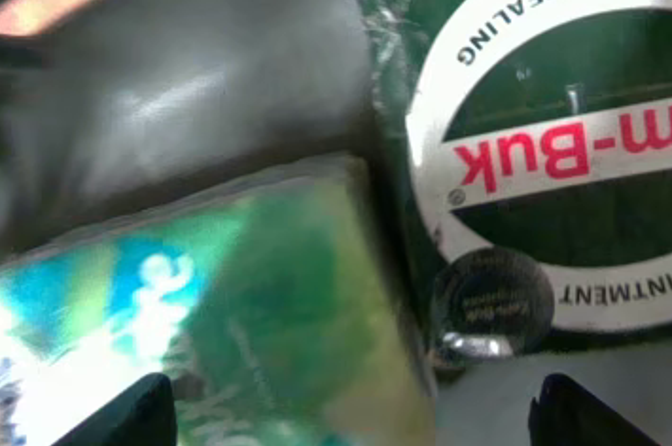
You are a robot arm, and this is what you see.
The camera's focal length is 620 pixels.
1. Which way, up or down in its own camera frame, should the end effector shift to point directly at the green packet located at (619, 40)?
up
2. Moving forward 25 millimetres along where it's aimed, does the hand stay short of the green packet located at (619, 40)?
nope
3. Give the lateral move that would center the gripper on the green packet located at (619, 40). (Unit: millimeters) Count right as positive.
37
